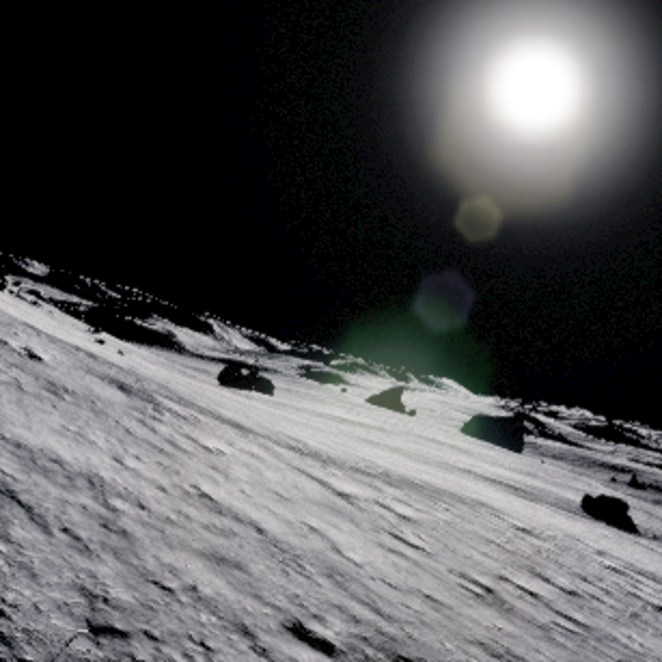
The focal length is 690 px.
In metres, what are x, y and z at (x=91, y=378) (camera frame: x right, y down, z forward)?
(-6.37, 1.21, 21.25)

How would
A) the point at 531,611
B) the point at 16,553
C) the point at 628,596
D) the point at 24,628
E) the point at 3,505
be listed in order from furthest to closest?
the point at 628,596
the point at 531,611
the point at 3,505
the point at 16,553
the point at 24,628

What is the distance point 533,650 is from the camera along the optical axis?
41.9 feet

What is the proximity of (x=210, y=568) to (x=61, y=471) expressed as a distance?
11.0ft

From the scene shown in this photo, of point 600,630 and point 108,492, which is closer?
point 108,492

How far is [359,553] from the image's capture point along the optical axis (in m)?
14.6

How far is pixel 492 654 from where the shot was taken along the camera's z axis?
11.9 metres

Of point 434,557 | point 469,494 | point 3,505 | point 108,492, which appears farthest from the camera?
point 469,494

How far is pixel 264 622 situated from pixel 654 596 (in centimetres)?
1671

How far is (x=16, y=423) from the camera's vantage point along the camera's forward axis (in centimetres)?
1436

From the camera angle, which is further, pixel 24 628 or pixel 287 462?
pixel 287 462

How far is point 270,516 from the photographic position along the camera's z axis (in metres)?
14.8

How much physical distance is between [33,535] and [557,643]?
947 cm

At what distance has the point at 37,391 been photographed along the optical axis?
56.7ft

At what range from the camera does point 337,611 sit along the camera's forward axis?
37.2ft

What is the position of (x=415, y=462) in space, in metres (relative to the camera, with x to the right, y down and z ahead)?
(4.73, 6.82, 36.83)

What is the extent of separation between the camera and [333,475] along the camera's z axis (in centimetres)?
2154

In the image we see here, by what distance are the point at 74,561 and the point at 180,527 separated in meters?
2.53

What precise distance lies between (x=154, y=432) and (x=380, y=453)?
59.4 ft

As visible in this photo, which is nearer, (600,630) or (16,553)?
(16,553)

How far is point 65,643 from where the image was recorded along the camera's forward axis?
825 centimetres

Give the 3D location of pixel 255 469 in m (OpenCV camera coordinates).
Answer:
(-1.63, 3.34, 18.19)

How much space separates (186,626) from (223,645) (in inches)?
20.5
